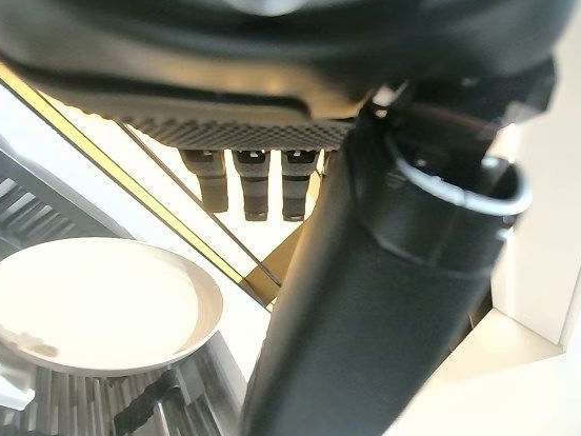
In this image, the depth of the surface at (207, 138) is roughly 7.6 cm.
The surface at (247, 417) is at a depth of 8.1 cm.
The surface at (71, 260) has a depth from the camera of 35.0 cm.
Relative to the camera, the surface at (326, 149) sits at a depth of 8.4 cm.
